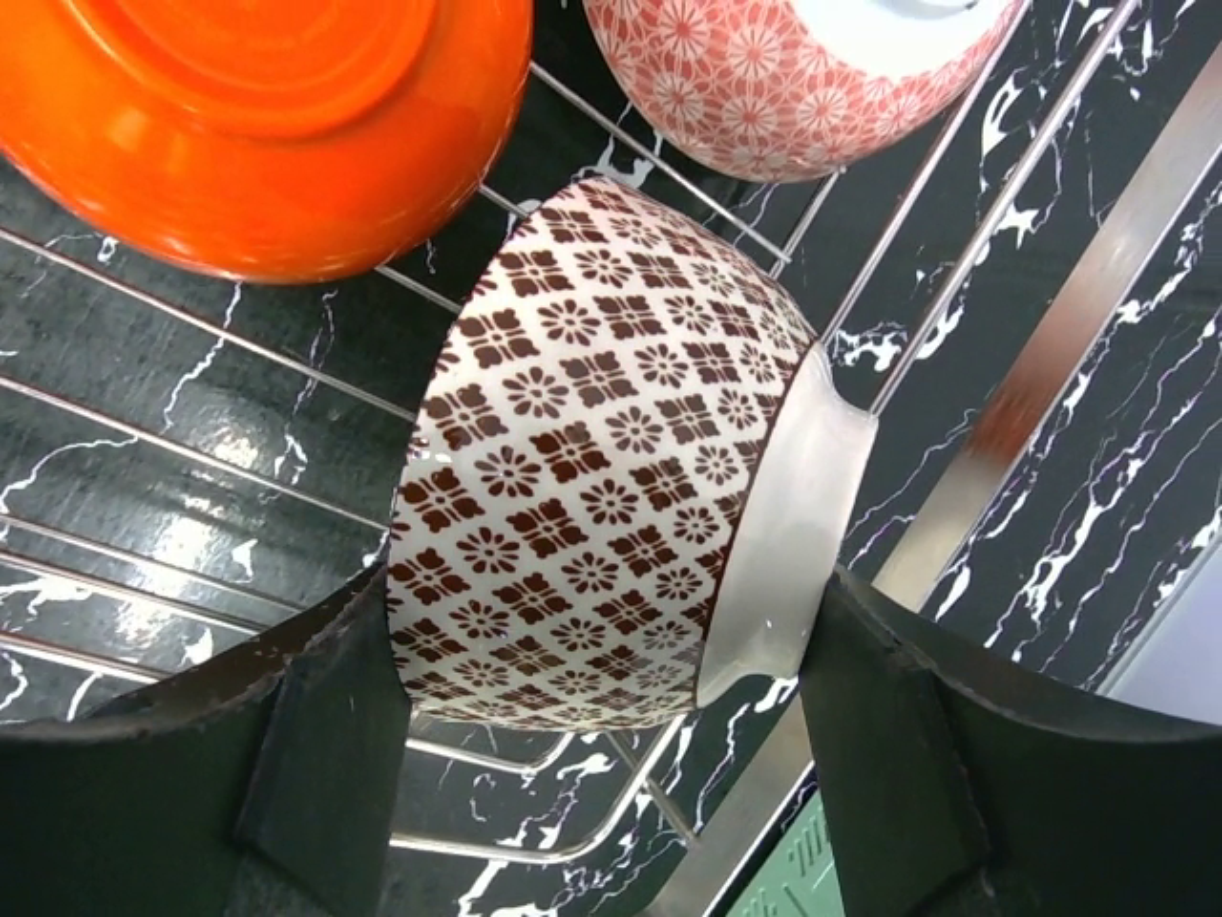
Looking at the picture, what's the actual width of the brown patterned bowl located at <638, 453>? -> roughly 70 mm
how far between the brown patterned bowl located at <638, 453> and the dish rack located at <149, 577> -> roughly 174 mm
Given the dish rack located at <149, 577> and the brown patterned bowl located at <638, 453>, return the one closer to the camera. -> the brown patterned bowl
